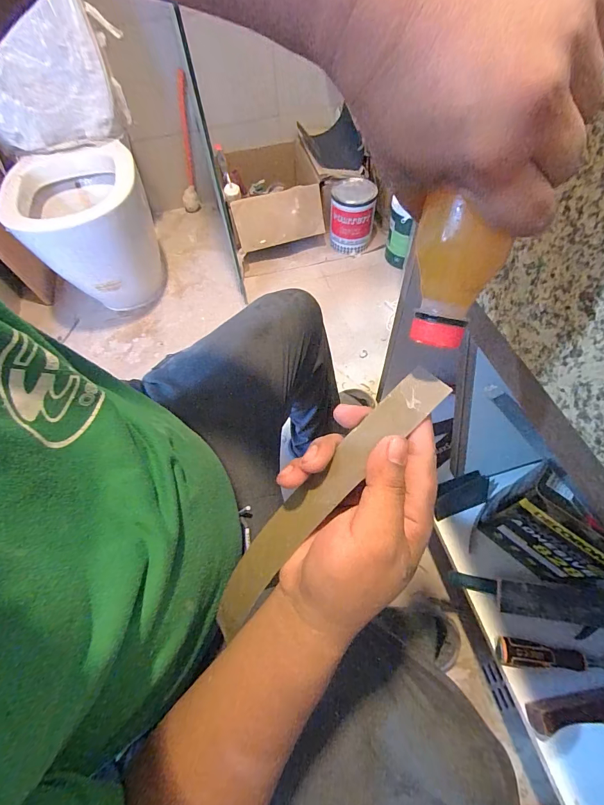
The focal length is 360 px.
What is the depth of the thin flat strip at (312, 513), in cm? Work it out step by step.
Endpoints: (433, 376), (217, 620)
Real size ≈ 22.2 cm
Apparent size = sqrt((433 - 217)^2 + (620 - 376)^2) = 326 px
Depth = focal length * real size / apparent size = 360 * 22.2 / 326 = 24.5 cm
